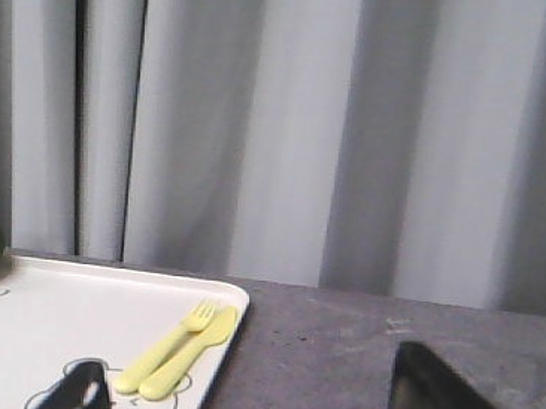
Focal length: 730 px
the surface at (70, 303)/the surface at (158, 248) closer to camera ... the surface at (70, 303)
the surface at (0, 356) distance from lens ... 59.4 centimeters
the surface at (503, 397) vs the surface at (272, 266) farther ... the surface at (272, 266)
the surface at (220, 250) depth value ... 84.4 centimeters
measured depth of the surface at (190, 76) ... 75.1 centimeters
